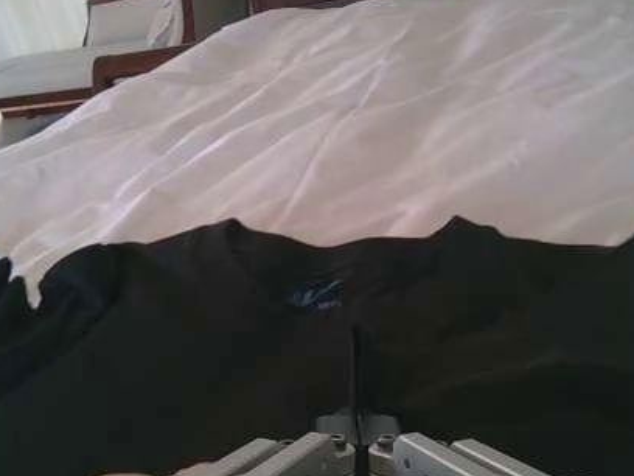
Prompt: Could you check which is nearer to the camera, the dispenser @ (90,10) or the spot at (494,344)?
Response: Dispenser not visible.

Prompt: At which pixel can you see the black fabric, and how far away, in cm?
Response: (224,330), 35.6 cm

